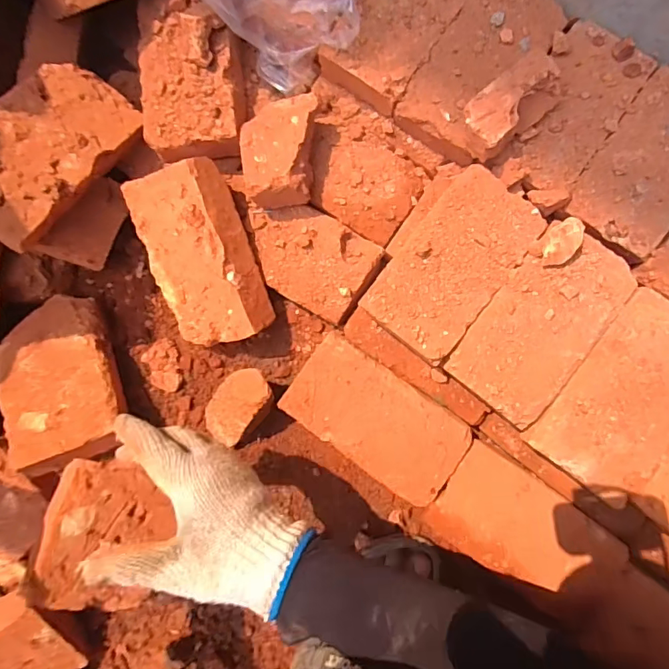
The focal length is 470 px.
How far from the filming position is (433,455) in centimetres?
51.3

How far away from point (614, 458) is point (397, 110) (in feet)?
1.42

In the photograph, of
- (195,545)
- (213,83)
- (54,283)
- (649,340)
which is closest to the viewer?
(195,545)

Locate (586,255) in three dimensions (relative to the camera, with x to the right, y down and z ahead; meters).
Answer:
(0.264, -0.083, 0.462)

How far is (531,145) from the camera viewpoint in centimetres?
47.4

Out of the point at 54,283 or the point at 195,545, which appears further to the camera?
the point at 54,283

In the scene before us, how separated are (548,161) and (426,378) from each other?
0.889ft

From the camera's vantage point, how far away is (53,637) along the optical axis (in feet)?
1.77

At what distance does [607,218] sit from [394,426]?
0.32m

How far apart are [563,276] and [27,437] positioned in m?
0.57

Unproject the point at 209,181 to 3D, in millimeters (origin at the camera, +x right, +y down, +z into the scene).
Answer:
(-130, -164, 498)

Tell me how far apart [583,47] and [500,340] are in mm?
337

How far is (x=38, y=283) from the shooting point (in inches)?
23.33

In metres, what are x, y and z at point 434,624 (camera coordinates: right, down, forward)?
(0.069, 0.191, 0.323)

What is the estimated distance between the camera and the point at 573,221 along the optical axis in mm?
436

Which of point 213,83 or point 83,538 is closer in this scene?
point 83,538

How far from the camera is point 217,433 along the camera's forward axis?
56.5 centimetres

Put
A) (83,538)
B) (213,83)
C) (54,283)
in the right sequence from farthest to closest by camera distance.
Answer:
(54,283)
(213,83)
(83,538)

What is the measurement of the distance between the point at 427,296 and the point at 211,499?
266 mm

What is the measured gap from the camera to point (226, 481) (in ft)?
1.20

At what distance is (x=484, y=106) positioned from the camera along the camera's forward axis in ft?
1.42

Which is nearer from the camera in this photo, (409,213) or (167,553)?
(167,553)

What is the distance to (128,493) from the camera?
0.43 m
